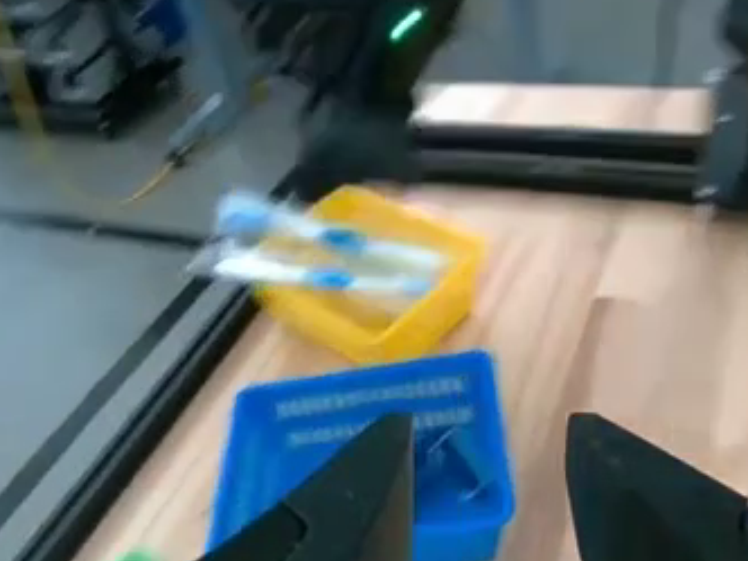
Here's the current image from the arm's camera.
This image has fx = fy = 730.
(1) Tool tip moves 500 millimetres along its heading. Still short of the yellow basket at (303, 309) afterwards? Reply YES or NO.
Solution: NO
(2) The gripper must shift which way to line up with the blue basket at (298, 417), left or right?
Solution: left
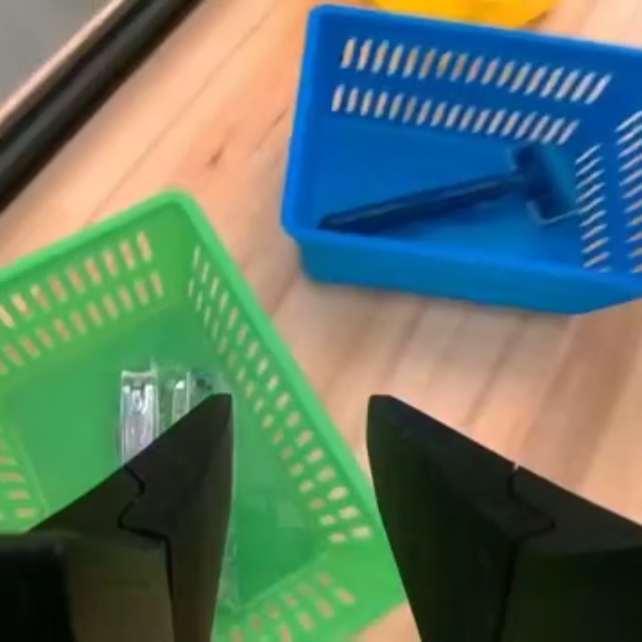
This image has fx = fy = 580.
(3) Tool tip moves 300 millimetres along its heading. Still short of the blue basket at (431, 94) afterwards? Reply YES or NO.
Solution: NO
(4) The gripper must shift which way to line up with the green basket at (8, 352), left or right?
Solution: left
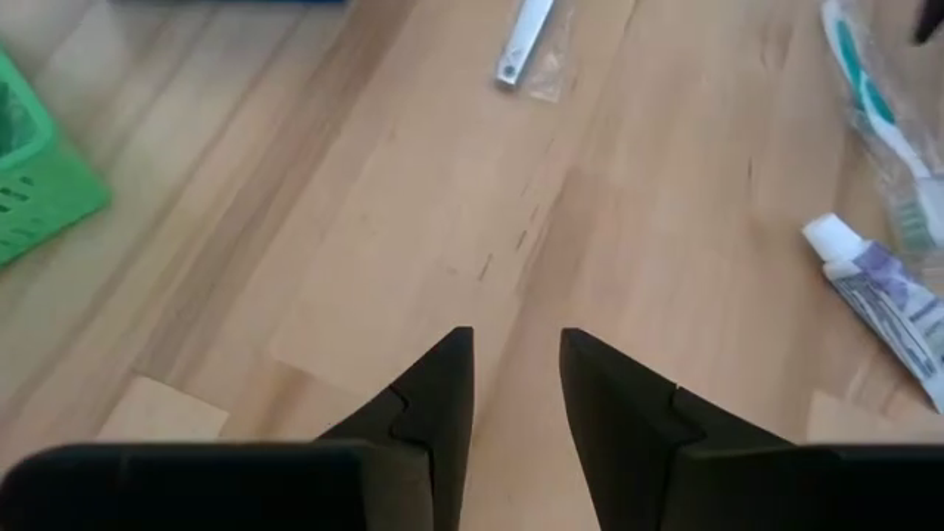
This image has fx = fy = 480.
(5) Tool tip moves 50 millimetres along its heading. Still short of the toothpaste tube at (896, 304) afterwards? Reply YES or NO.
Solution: YES
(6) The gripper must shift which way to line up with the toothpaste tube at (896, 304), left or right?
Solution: right
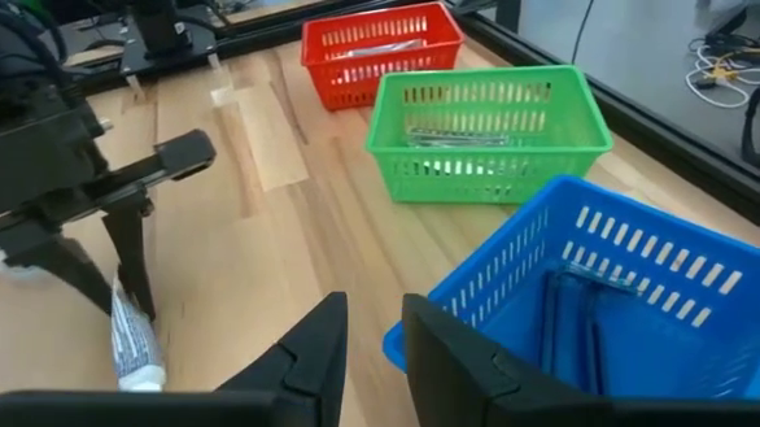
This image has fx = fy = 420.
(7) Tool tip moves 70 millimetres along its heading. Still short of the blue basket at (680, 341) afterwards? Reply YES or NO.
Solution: YES
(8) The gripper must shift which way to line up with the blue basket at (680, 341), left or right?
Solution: right
